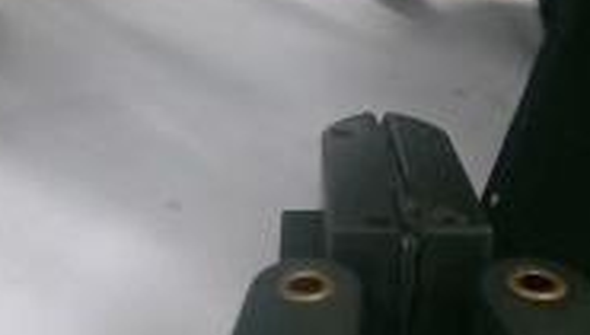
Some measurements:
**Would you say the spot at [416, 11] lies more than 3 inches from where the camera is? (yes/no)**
Yes.

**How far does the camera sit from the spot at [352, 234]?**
7.4 centimetres.

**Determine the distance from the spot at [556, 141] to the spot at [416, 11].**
9.4 centimetres.

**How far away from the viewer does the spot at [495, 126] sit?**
14.8 centimetres.

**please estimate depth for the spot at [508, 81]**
15.6 centimetres.

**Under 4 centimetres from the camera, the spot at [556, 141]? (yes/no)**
No.

